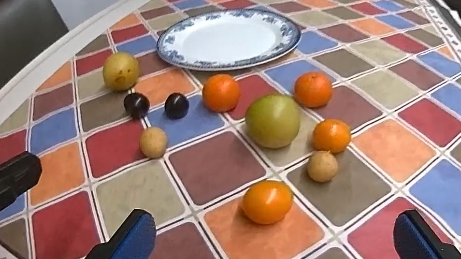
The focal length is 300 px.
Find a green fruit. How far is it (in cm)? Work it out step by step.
Location: (274, 115)
Endpoints: (245, 121), (299, 121)
Span in the image = 299 - 245 = 54 px
Real span ~ 4.6 cm
Depth = focal length * real span / span in the image = 300 * 4.6 / 54 = 25.6 cm
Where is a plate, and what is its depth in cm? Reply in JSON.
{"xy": [228, 38], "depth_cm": 44.0}
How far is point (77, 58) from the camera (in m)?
0.415
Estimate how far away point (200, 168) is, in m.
0.252
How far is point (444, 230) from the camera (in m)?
0.203
